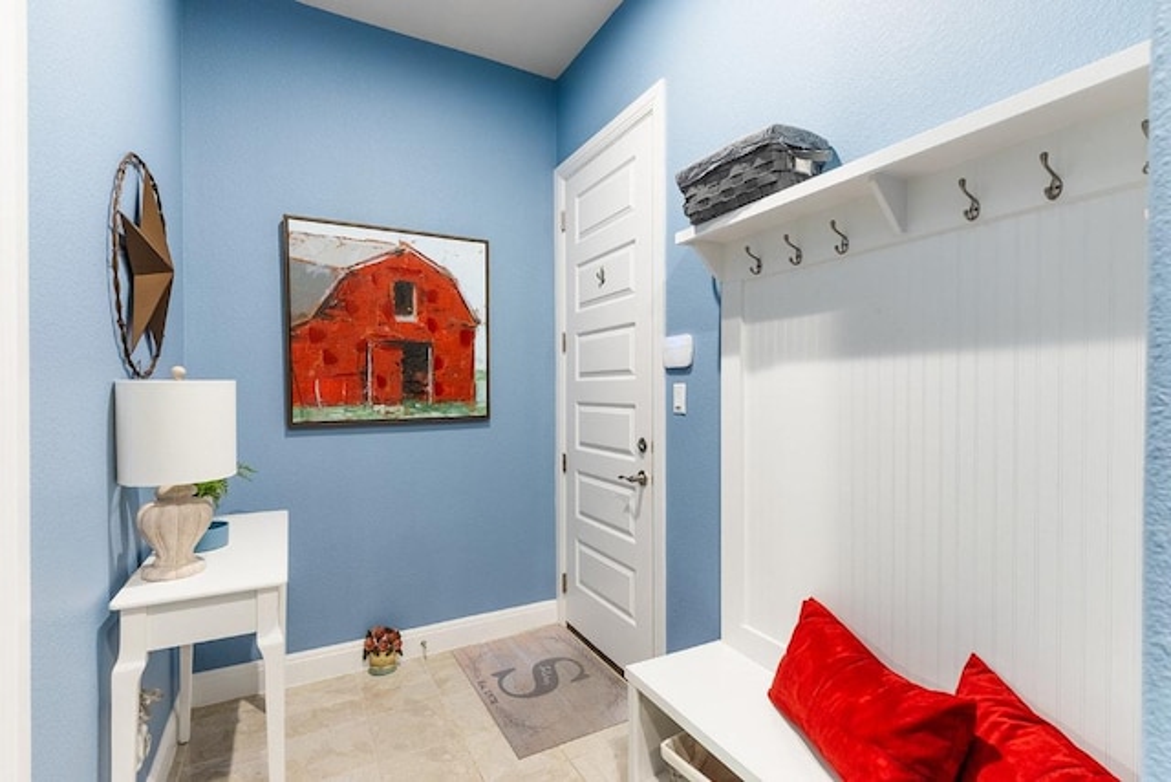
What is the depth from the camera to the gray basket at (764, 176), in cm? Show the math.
Opposite edges: (683, 212), (833, 148)
Real span parallel to the image plane ≈ 40.0 cm
Span in pixels = sqrt((833 - 683)^2 + (212 - 148)^2) = 163 px
Focal length ≈ 560 px
Distance from the camera = focal length * real span / span in pixels = 560 * 40.0 / 163 = 137.4 cm
